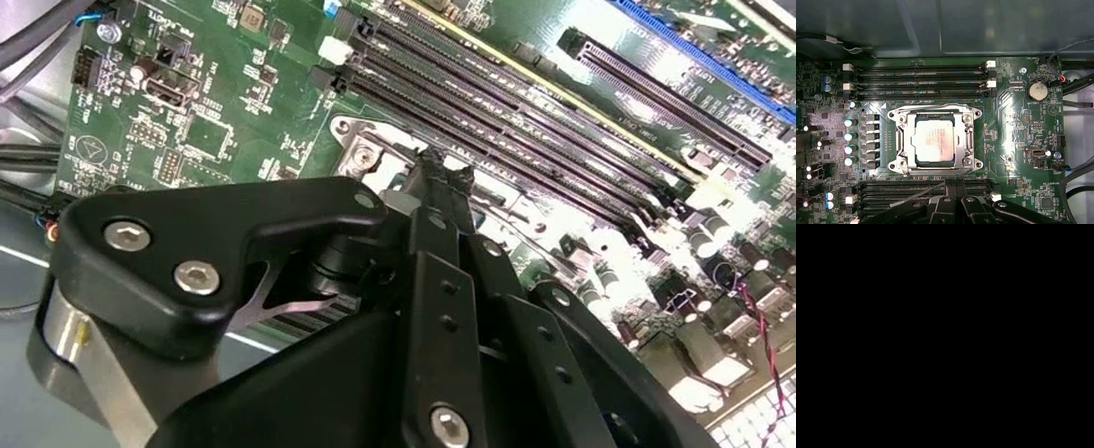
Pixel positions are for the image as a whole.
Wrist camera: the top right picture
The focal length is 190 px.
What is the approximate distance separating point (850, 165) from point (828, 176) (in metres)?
0.030

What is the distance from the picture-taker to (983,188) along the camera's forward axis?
0.197m

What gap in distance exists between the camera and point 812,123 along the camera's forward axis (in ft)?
0.660

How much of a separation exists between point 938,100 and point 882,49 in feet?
0.261

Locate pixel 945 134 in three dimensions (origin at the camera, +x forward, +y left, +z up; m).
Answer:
(0.195, -0.002, -0.021)

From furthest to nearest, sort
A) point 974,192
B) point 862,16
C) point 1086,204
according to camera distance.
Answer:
point 1086,204 → point 974,192 → point 862,16

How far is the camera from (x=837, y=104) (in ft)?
0.663

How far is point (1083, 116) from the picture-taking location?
218 mm

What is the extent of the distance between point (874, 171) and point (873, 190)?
2.0cm

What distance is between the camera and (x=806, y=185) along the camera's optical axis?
0.198m

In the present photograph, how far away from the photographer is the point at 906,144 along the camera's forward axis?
19.6 cm

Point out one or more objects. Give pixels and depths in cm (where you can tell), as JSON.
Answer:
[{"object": "round coin battery", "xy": [1037, 90], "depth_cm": 19.8}, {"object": "thin wire lever", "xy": [922, 193]}, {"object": "cpu cover", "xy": [968, 140], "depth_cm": 19.6}, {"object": "green motherboard", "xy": [1015, 126], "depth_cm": 20.3}]

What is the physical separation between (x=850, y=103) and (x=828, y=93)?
0.107ft

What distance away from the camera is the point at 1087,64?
0.720 feet

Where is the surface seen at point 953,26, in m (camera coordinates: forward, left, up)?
(0.141, -0.007, 0.067)

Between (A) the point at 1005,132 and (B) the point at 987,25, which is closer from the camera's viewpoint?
(B) the point at 987,25

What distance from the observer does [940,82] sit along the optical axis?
20.2 centimetres

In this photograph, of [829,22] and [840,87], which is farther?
[840,87]
